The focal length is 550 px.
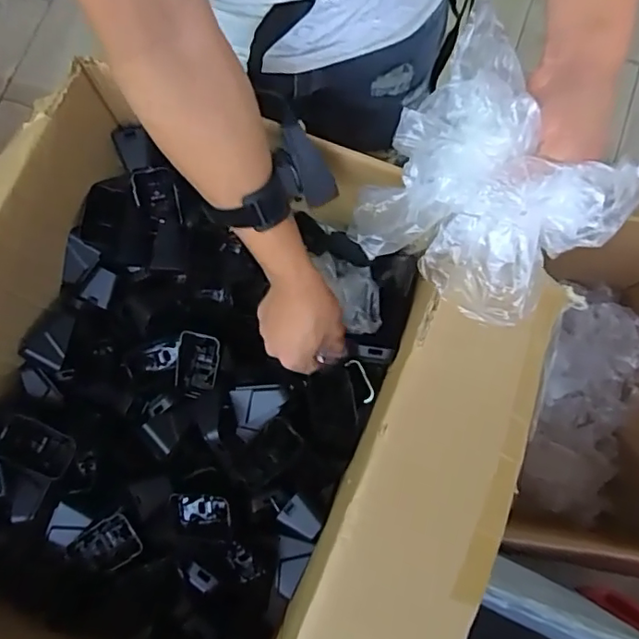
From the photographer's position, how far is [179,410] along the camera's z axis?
0.567 meters

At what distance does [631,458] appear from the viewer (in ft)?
3.617

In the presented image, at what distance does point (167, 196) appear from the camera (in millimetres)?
631

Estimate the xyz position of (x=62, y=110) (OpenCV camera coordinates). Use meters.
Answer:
(-0.234, -0.189, 0.483)

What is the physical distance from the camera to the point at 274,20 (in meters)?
0.442

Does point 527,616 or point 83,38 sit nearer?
point 527,616

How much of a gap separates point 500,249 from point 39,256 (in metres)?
0.437

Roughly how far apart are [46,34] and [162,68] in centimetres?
133.0

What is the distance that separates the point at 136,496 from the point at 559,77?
1.611ft

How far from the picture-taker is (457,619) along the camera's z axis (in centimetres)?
47.6

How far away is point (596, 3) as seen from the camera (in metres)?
0.367

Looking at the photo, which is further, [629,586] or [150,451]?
[629,586]

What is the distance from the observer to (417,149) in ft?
1.325

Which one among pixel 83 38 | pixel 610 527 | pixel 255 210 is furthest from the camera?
pixel 83 38

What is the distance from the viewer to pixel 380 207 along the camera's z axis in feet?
1.287

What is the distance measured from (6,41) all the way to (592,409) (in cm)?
163.2

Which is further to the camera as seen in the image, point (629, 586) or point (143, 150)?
point (629, 586)

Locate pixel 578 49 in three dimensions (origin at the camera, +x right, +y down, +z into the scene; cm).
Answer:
(16.6, -17.5, 37.1)

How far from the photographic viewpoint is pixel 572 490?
1.092 meters

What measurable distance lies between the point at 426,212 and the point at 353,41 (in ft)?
0.680

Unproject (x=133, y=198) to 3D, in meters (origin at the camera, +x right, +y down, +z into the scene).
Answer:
(-0.208, -0.133, 0.598)

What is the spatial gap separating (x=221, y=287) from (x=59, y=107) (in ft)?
0.789

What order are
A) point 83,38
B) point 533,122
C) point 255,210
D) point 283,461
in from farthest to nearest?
1. point 83,38
2. point 283,461
3. point 255,210
4. point 533,122
